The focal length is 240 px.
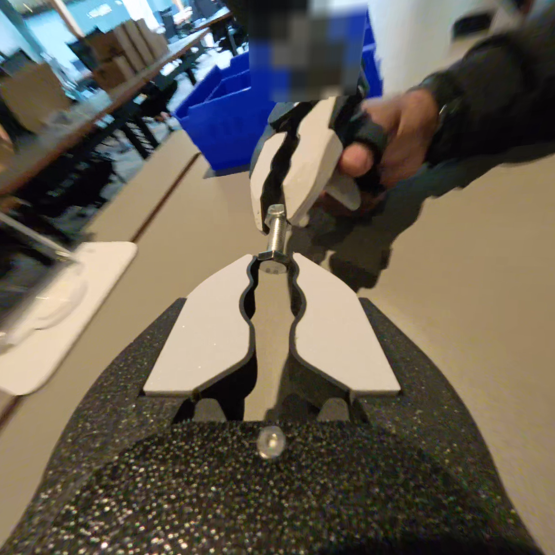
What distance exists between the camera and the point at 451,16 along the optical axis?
0.598 m

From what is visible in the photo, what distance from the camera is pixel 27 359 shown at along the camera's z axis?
0.960ft

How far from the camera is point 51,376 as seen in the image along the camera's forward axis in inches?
10.56

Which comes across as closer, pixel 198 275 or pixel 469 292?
pixel 469 292

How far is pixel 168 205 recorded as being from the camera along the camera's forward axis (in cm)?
41.5

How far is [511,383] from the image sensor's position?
147 mm

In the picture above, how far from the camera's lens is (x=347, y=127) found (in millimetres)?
144

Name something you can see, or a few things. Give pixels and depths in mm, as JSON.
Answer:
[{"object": "blue bin", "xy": [225, 130], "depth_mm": 363}, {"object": "beige table", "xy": [469, 317], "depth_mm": 175}, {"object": "silver bolt", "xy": [277, 236], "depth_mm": 134}, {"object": "silver nut", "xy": [275, 213], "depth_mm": 141}, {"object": "white tray", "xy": [64, 317], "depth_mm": 318}]

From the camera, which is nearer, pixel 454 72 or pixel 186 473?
pixel 186 473

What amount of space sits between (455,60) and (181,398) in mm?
678

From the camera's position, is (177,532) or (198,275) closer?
(177,532)

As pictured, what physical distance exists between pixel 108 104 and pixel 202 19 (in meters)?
3.869

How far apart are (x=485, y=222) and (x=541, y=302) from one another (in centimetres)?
8.0

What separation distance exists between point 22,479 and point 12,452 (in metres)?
0.035

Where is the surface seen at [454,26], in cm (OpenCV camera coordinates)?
(36.7, -52.3, 51.2)

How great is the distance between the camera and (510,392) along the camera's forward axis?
0.475 feet

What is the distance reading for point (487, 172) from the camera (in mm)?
247

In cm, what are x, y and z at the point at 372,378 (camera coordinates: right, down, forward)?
(2.6, 2.8, 6.8)
